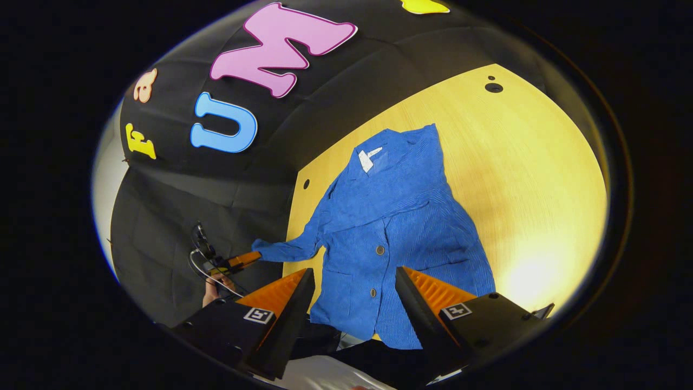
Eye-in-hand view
Input: Compute the norm of the vector from the point at (330, 216) to the point at (237, 199). Report lengths in mm.
Output: 713mm
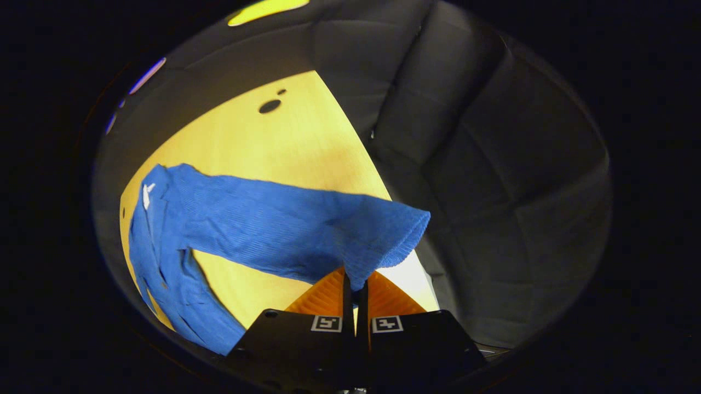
Input: Compute the norm of the vector from the point at (377, 92) to the point at (501, 177). Report lengths in mm.
Output: 509mm
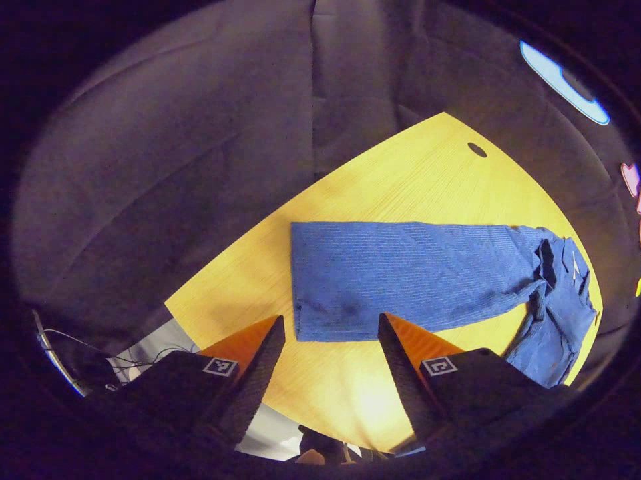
Input: Compute the norm of the vector from the point at (466, 277) to the point at (391, 253). Report lengths in mm.
Output: 108mm
